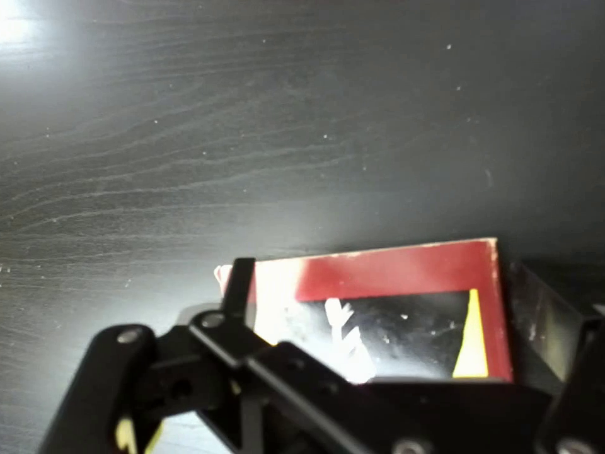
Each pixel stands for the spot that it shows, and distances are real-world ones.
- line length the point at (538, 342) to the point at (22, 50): 30.5 cm
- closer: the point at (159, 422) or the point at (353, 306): The point at (159, 422)
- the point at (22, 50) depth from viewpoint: 27.2 cm
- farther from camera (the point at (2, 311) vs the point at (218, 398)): The point at (2, 311)
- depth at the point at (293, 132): 20.1 cm
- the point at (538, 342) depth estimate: 14.0 cm
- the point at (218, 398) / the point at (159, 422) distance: 1.5 cm
